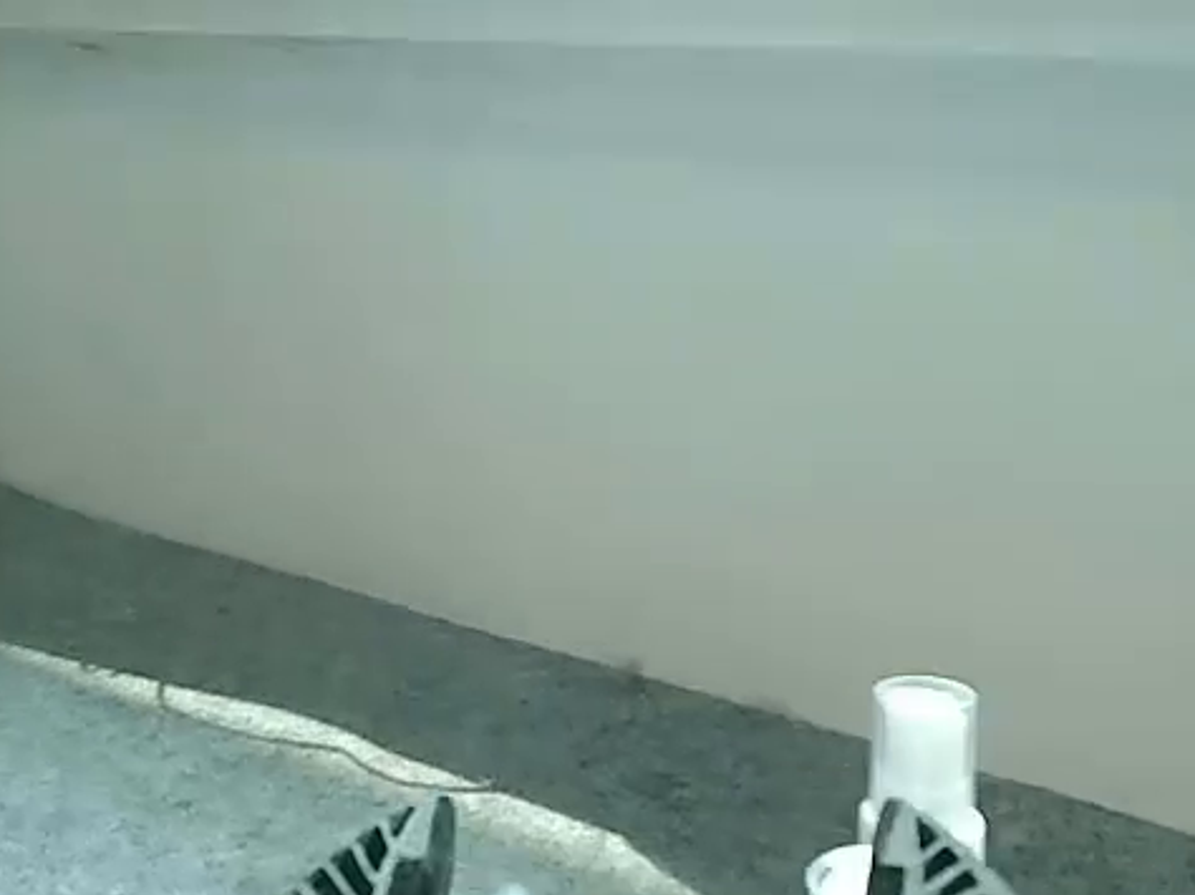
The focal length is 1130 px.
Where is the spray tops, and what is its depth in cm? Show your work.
Position in the image: (923, 739)
Edges: (871, 762), (976, 762)
Apparent span = 976 - 871 = 105 px
True span ≈ 1.9 cm
Depth = focal length × true span / apparent span = 1130 × 1.9 / 105 = 20.4 cm
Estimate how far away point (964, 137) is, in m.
0.33
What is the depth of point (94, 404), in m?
0.58
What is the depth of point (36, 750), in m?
0.44
